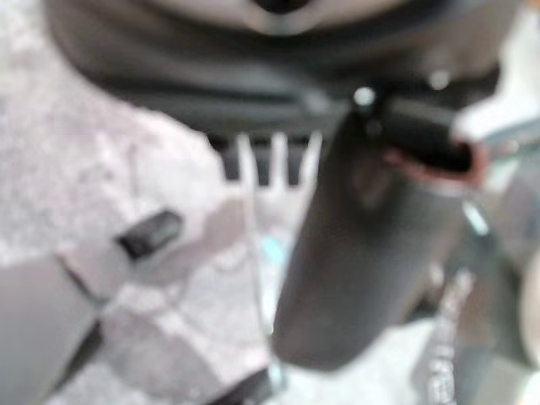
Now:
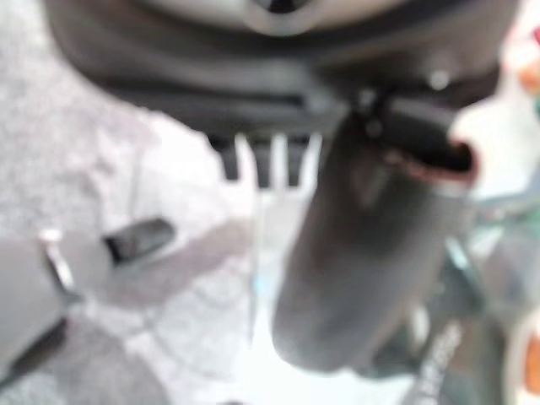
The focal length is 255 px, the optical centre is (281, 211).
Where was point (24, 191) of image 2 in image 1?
[31, 206]
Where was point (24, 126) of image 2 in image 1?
[14, 142]
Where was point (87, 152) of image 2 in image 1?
[80, 156]
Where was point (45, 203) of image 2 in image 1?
[54, 214]
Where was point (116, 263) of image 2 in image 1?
[133, 260]
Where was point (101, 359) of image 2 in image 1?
[142, 345]
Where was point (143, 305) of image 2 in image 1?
[168, 292]
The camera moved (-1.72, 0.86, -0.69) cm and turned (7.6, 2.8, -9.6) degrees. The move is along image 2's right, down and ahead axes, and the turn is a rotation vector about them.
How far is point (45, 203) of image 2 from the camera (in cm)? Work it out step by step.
In image 1: (54, 214)
Lens distortion: small
Without the rotation = (54, 214) rotated by (-7.6, -2.8, 9.6) degrees = (31, 208)
Disparity in x = 31 - 45 = -14 px
Pixels from centre = 31 - 281 = -250 px
Depth = (focal length × move right - pixels from centre × move ahead) / disparity = (255 × (-1.72) - (-250) × (-0.69)) / (-14) = (-438.6 - 172.5) / (-14) = -611.1 / (-14) = 43.6 cm
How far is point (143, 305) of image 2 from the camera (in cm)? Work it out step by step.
In image 1: (168, 292)
Lens distortion: small
Without the rotation = (168, 292) rotated by (-7.6, -2.8, 9.6) degrees = (131, 310)
Disparity in x = 131 - 143 = -12 px
Pixels from centre = 131 - 281 = -150 px
Depth = (focal length × move right - pixels from centre × move ahead) / disparity = (255 × (-1.72) - (-150) × (-0.69)) / (-12) = (-438.6 - 103.5) / (-12) = -542.1 / (-12) = 45.2 cm
